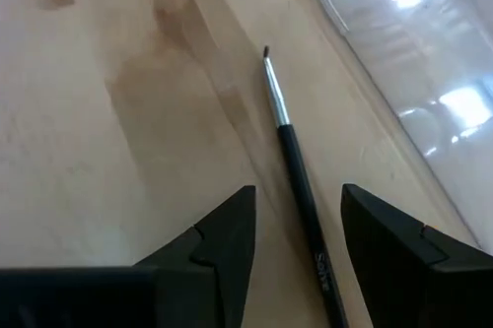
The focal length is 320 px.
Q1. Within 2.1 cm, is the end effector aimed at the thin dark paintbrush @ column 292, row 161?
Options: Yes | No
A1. Yes

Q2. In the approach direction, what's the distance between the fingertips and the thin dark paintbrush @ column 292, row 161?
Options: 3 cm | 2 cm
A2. 2 cm

